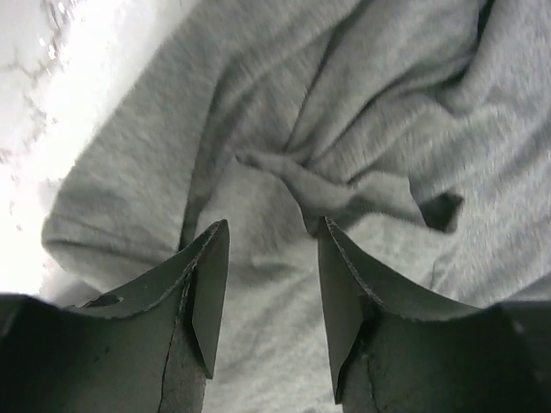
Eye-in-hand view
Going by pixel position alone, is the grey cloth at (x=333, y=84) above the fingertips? Yes.
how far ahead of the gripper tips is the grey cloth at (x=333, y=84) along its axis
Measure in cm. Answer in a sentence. Ignoring sideways offset, the grey cloth at (x=333, y=84) is ahead of the fingertips along the tool axis by 5.4 cm.
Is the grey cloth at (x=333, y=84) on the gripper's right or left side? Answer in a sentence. To line up with the grey cloth at (x=333, y=84), the gripper must shift right.
